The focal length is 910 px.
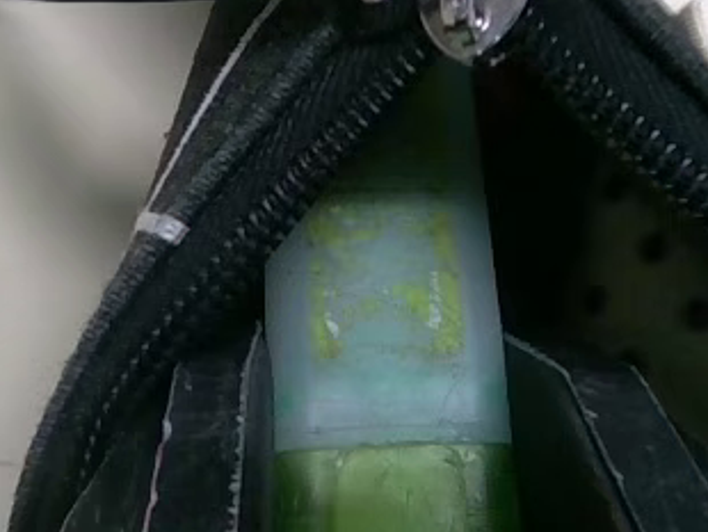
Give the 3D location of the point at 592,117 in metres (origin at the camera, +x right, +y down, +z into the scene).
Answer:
(0.021, -0.013, 0.079)

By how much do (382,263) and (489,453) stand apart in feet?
0.069

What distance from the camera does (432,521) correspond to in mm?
80

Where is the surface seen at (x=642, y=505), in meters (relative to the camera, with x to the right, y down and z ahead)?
(0.021, 0.017, 0.066)

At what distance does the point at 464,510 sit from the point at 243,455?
22 mm

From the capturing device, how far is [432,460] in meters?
0.082

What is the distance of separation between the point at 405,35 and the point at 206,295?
2.9 centimetres

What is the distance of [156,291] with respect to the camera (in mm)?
80

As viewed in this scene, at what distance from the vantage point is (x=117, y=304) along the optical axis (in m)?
0.081

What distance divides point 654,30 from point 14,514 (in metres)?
0.073

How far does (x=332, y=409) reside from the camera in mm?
84

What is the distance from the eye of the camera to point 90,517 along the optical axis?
0.066 m

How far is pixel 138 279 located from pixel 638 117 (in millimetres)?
46

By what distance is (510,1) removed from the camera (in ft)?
0.249

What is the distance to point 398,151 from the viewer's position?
0.094 metres

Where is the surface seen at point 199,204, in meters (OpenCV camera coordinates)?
(-0.014, -0.006, 0.080)

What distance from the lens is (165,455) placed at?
7.0 centimetres
